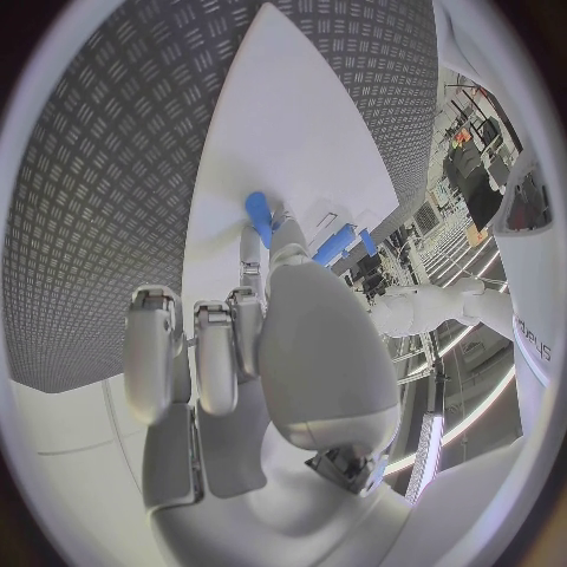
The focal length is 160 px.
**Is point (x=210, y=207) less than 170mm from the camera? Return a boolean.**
True

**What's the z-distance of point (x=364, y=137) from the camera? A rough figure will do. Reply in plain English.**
It's roughly 95mm from the lens.

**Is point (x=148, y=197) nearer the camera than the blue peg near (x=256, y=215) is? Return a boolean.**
True

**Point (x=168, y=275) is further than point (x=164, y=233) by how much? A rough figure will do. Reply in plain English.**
35mm farther.

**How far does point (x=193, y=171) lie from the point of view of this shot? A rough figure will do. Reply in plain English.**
It's 70mm away.

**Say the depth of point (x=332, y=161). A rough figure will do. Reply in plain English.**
Its depth is about 106mm.

